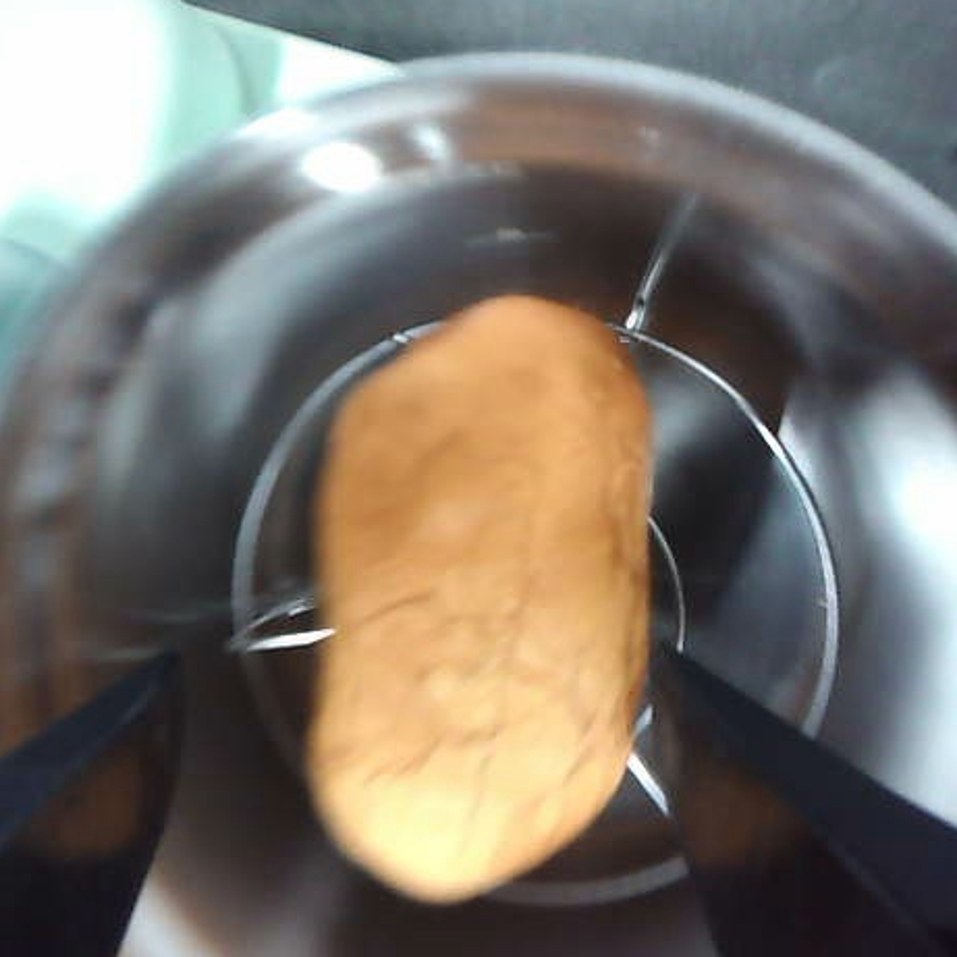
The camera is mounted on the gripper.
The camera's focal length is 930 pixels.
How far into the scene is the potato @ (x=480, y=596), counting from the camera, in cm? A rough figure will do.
It's 13 centimeters away.

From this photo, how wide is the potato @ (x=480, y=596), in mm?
The potato @ (x=480, y=596): about 49 millimeters.

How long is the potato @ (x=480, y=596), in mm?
I'd put the potato @ (x=480, y=596) at 88 millimeters.

